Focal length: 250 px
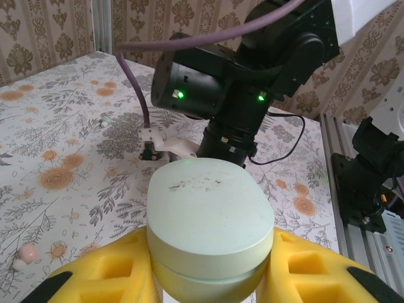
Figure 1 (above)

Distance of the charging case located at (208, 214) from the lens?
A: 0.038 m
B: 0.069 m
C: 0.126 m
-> B
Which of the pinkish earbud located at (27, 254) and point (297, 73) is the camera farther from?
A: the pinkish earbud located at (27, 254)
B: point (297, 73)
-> A
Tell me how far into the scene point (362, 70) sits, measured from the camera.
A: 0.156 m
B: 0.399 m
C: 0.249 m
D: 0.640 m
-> D
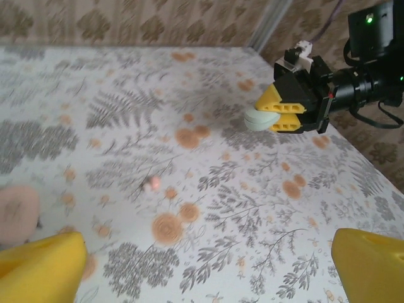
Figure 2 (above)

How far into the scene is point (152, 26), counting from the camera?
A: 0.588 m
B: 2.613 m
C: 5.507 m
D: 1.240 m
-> A
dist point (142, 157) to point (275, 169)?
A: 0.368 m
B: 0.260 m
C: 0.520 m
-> B
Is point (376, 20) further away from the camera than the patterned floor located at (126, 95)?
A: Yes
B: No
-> B
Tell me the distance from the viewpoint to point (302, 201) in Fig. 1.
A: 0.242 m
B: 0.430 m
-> B
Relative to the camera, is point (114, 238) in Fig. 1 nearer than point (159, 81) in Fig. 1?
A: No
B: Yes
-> A
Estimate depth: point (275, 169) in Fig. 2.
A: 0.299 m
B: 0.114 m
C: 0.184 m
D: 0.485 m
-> D
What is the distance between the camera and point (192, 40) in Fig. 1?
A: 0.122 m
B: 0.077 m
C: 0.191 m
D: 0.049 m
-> C
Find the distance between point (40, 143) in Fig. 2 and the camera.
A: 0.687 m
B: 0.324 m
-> B
